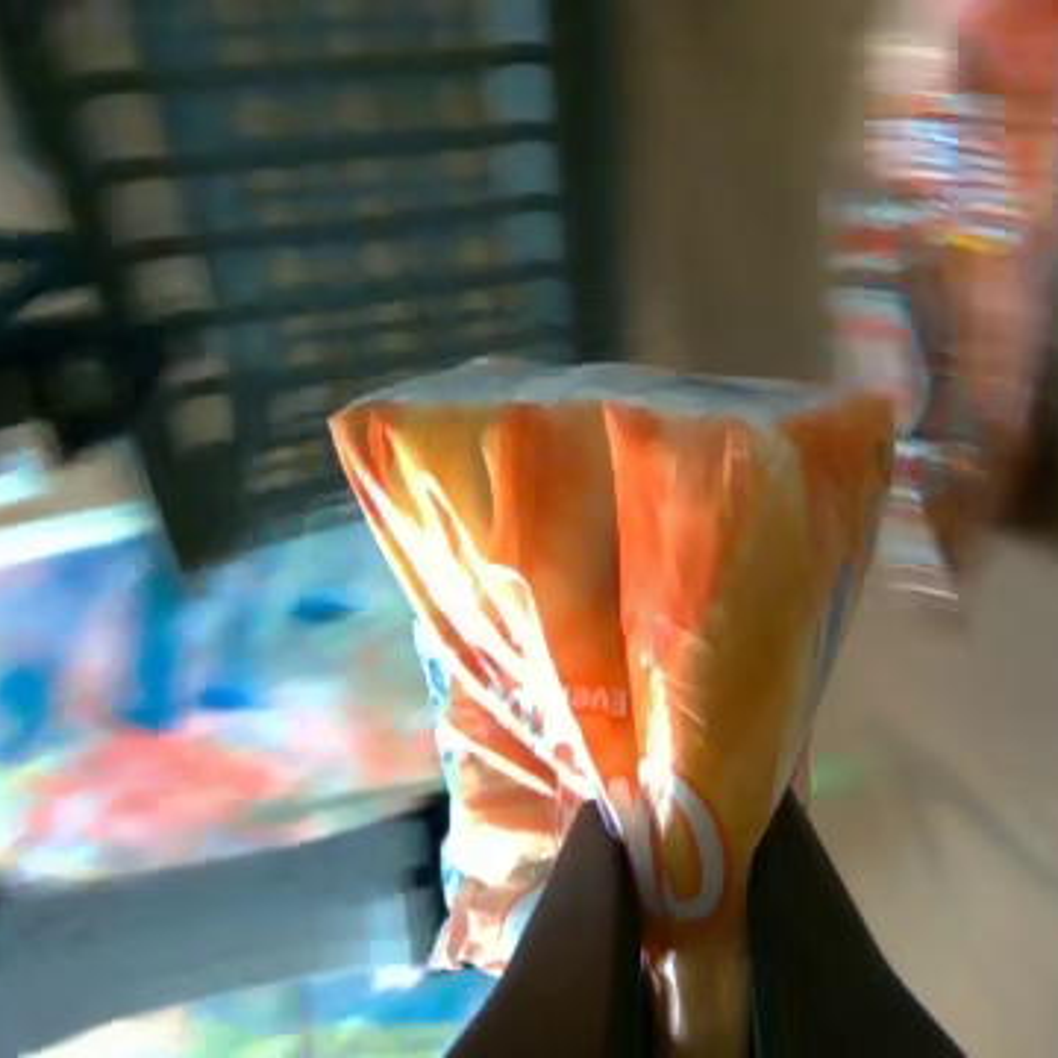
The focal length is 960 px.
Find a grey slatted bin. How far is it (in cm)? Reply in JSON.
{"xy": [327, 160], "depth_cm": 45.3}
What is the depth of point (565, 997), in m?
0.061
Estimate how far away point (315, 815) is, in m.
1.085
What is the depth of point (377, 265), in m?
0.485
